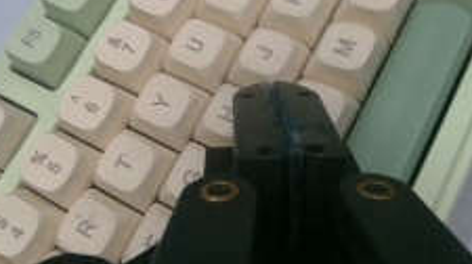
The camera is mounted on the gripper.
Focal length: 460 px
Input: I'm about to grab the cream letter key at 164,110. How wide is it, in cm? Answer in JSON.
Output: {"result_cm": 2.0}
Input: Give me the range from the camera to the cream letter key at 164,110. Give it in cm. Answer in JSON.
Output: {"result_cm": 14.1}
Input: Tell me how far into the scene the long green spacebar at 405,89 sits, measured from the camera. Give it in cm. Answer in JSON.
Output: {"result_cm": 13.2}
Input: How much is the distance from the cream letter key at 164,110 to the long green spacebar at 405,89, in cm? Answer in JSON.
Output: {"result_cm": 7.2}
